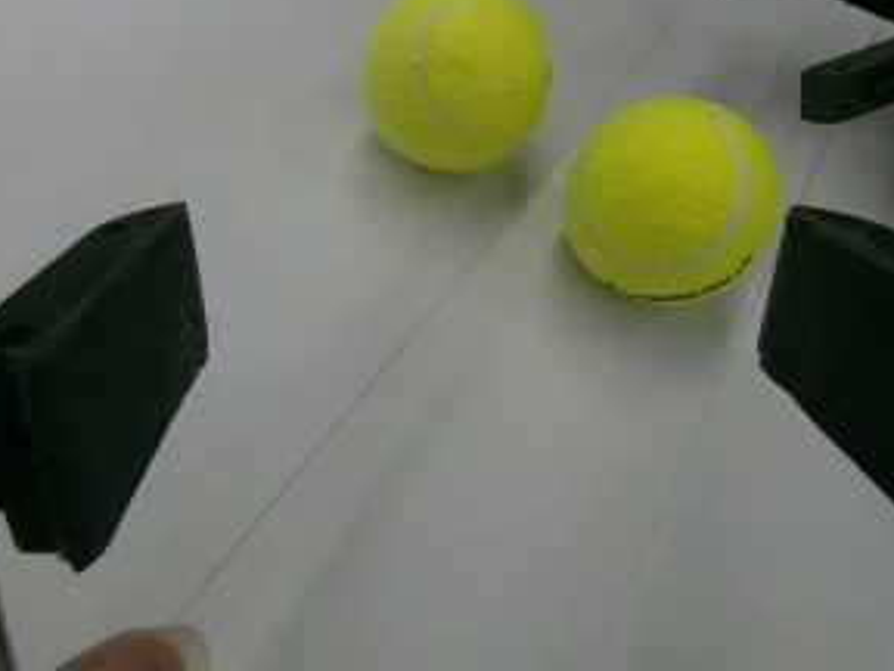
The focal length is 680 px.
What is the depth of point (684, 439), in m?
0.212
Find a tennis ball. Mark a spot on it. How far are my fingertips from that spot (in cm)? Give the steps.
Where the fingertips would meet: at (469, 269), depth ≈ 10.8 cm
Tennis ball: at (457, 57), depth ≈ 20.9 cm
Ahead = object depth - fingertip depth = 20.9 - 10.8 = 10.1 cm
Right of the fingertips ≈ 0.1 cm
Down from the fingertips ≈ -7.0 cm
Distance = √(ahead² + right² + down²) = √(10.1² + 0.1² + (-7.0)²) = 12.3 cm
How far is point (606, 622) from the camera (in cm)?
17.7
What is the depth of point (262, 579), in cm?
16.9
